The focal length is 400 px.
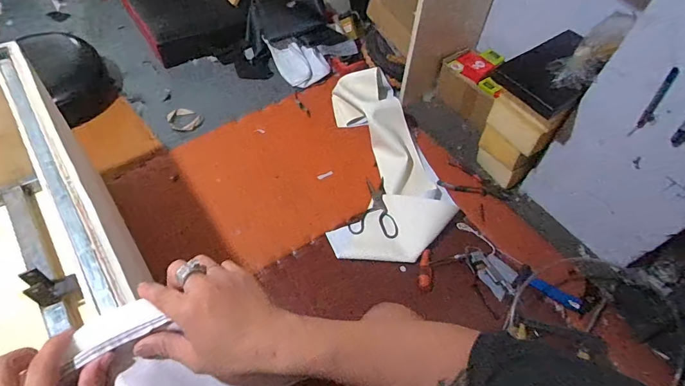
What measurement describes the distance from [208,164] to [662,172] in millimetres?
1050

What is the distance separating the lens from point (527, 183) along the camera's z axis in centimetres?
105.9

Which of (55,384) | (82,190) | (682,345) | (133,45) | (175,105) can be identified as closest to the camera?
(55,384)

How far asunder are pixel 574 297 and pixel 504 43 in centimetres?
72.9

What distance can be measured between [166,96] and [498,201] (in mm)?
1051

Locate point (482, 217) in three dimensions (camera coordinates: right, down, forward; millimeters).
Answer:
(375, 65, 1062)

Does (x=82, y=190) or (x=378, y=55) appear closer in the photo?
(x=82, y=190)

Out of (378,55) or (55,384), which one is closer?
(55,384)

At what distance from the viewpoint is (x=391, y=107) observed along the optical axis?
1102 millimetres

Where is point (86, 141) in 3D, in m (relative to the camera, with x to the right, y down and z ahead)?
(-0.759, -0.153, 1.174)

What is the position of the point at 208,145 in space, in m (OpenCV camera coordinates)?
(-0.378, -0.133, 1.118)

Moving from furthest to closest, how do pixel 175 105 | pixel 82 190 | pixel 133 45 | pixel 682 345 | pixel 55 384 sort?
pixel 133 45 > pixel 175 105 > pixel 682 345 > pixel 82 190 > pixel 55 384

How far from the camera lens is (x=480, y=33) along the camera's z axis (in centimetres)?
121.8

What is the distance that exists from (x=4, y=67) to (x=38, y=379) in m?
0.632

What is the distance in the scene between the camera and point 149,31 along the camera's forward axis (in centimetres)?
130.0

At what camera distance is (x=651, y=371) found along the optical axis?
83.2 cm

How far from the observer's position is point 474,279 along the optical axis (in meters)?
0.943

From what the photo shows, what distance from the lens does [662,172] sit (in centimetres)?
78.8

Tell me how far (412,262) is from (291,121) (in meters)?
0.590

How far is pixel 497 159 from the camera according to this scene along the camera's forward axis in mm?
1086

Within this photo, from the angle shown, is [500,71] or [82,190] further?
[500,71]

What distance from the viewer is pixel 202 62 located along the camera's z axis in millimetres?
1353

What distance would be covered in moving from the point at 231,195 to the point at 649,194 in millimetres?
965
